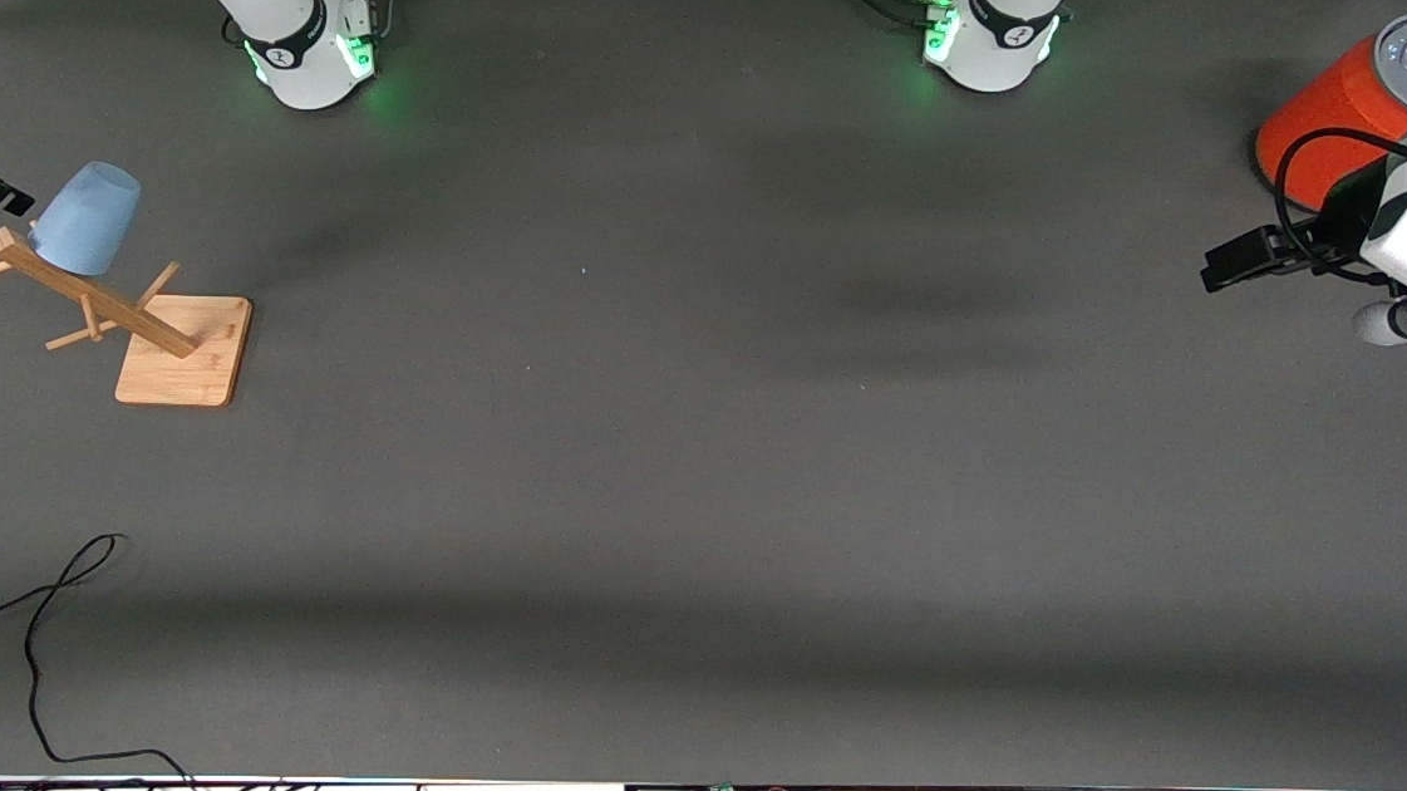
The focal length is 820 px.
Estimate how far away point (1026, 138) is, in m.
1.19
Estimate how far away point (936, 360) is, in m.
1.08
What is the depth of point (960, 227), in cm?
115.3
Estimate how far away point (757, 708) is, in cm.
95.2
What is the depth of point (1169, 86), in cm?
121.8
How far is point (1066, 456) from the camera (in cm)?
102.9
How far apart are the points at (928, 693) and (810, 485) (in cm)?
26.9
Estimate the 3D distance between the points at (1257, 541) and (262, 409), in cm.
125.9
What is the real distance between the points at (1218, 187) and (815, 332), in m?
0.62
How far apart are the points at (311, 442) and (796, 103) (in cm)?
84.6
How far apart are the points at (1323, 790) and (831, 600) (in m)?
0.55
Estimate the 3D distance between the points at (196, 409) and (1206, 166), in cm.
144.5
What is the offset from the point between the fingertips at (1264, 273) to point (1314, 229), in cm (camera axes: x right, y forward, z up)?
-4.1, -10.0, 2.3
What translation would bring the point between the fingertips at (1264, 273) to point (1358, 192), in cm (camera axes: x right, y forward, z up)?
-4.3, -13.7, 4.3
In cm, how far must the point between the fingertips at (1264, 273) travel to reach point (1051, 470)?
40.4
